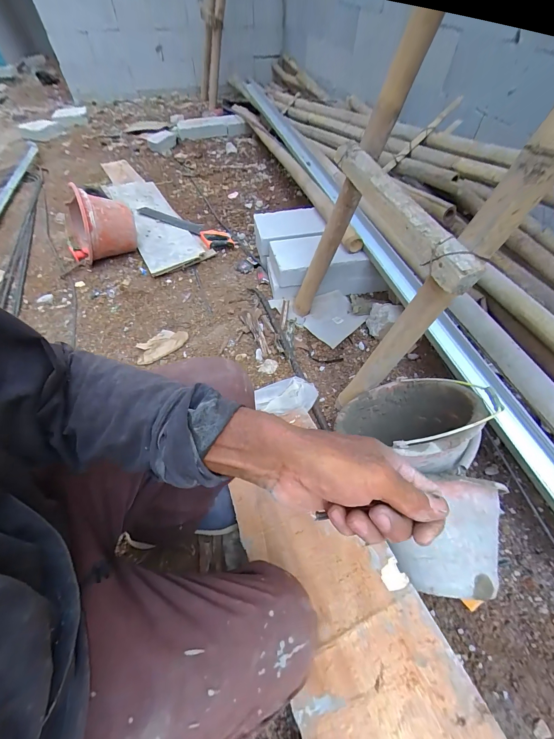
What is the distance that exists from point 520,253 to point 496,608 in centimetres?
106.1

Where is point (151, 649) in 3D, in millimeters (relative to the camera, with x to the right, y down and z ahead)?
(-145, 323, 349)

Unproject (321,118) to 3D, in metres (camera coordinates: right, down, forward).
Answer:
(0.233, -1.297, 1.564)

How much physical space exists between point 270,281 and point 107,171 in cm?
129.2

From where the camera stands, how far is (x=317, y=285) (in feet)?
3.431

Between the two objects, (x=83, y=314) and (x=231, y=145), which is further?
(x=231, y=145)

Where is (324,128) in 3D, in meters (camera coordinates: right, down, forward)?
(0.246, -1.258, 1.581)

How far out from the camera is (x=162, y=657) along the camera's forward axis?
0.349m

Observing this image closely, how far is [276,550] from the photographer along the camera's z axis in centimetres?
58.2

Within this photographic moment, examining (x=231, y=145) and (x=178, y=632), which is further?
(x=231, y=145)

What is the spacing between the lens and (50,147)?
6.009 feet

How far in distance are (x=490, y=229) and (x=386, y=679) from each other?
2.249 feet

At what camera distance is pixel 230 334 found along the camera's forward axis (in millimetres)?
1042

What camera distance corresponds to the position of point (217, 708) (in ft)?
1.120

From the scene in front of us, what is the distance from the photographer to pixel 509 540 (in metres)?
0.682

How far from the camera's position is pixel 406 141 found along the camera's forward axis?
1204mm

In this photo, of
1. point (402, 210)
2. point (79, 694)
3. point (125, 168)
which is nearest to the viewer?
point (79, 694)

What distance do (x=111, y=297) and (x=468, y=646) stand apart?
1405 mm

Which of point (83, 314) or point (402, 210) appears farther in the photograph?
point (83, 314)

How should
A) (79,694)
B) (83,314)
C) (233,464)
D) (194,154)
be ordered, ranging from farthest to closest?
(194,154)
(83,314)
(79,694)
(233,464)

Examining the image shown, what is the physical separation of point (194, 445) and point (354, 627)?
445mm

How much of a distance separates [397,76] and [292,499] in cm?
80.5

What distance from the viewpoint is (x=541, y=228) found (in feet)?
3.456
